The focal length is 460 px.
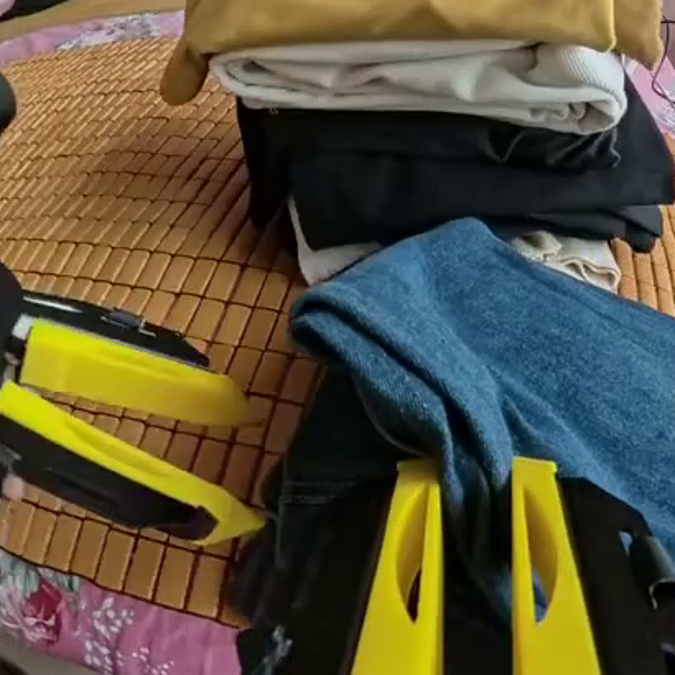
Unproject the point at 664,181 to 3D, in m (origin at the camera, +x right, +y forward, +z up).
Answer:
(0.247, 0.306, 0.143)

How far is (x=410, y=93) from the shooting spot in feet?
0.96

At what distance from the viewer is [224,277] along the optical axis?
0.41 metres

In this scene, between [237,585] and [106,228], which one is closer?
[237,585]

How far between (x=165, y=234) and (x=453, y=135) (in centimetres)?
28.2

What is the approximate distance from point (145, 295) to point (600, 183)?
379 mm

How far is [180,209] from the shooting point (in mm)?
477

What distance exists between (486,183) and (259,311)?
7.95 inches

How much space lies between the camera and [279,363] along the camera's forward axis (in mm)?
359

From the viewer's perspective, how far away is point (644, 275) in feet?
1.40

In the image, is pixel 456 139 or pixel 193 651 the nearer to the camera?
pixel 193 651

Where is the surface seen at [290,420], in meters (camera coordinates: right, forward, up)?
(-0.034, 0.331, -0.057)

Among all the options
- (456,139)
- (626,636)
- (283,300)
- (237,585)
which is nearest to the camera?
(626,636)

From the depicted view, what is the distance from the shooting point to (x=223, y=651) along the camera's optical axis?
0.811 ft

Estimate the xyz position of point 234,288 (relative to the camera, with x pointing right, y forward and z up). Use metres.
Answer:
(-0.089, 0.406, 0.043)

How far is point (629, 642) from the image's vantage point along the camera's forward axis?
50mm

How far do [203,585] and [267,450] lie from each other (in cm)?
10.0

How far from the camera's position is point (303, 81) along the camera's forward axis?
0.30m

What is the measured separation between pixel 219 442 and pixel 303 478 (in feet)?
0.35

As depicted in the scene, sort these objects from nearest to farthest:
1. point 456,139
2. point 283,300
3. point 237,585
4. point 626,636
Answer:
1. point 626,636
2. point 237,585
3. point 456,139
4. point 283,300

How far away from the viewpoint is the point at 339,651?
0.06 m

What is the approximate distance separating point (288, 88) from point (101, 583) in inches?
13.68

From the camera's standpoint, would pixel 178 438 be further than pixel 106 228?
No
